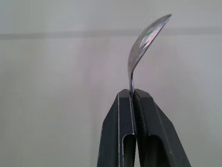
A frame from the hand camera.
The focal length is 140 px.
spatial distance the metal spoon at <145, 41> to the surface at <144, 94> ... 3 cm
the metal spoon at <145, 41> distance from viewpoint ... 9 cm
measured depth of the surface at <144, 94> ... 8 cm
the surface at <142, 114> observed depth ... 7 cm
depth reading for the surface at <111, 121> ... 6 cm
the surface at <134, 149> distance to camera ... 6 cm
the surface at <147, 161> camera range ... 6 cm
